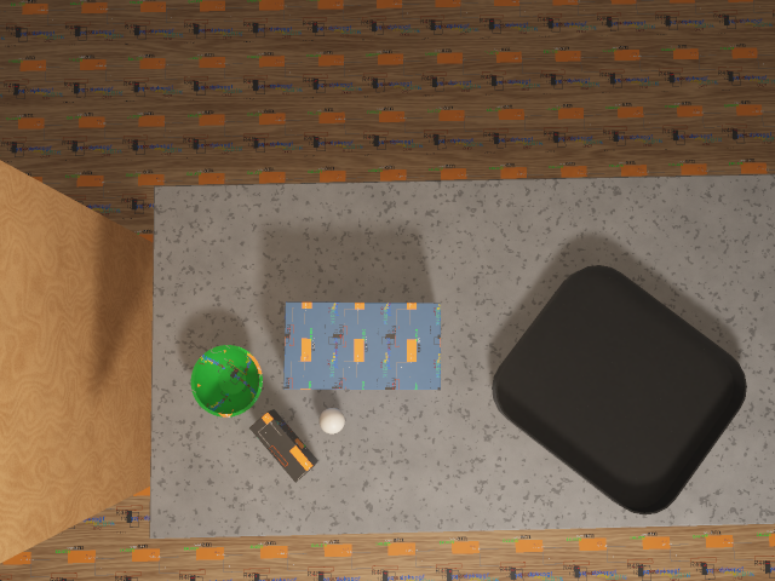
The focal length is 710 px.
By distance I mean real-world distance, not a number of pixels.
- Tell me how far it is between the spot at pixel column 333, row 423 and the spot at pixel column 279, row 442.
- 85 millimeters.
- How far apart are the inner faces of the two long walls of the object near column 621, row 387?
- 276 millimeters.
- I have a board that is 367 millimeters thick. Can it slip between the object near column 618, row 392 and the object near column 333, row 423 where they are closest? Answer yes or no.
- No.
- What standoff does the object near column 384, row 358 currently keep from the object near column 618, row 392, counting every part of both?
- 86 millimeters.
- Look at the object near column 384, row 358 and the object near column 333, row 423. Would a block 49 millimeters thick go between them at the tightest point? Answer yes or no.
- No.
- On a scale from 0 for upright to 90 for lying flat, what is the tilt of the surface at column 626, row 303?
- 90°.
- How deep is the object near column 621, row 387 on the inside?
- 35 millimeters.
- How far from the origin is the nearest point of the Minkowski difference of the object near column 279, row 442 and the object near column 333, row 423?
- 38 millimeters.
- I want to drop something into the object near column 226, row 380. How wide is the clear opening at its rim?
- 97 millimeters.
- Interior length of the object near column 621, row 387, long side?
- 312 millimeters.
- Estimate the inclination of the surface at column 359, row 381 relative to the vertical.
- 90°.
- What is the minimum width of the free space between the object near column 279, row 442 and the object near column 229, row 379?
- 22 millimeters.
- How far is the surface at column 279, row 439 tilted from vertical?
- 89°.
